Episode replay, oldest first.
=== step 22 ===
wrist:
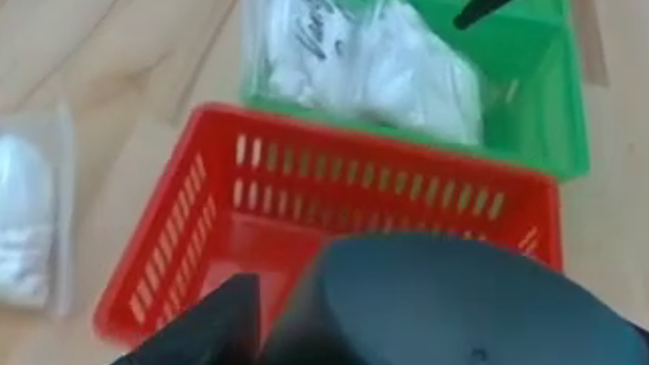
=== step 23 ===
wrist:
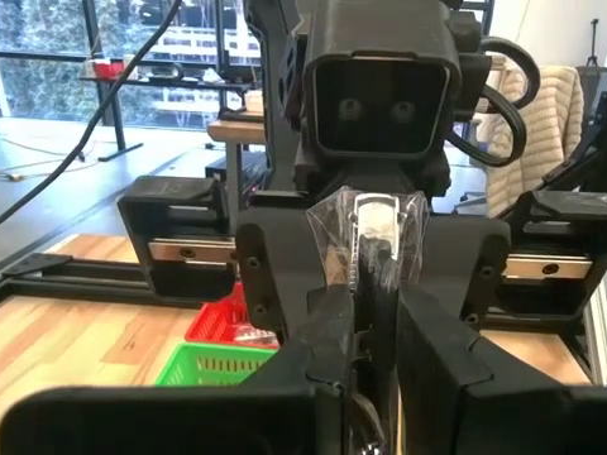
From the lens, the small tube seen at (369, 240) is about 101 millimetres away.
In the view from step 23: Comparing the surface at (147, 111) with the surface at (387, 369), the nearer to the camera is the surface at (387, 369).
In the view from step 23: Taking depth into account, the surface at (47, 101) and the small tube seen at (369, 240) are 5415 millimetres apart.
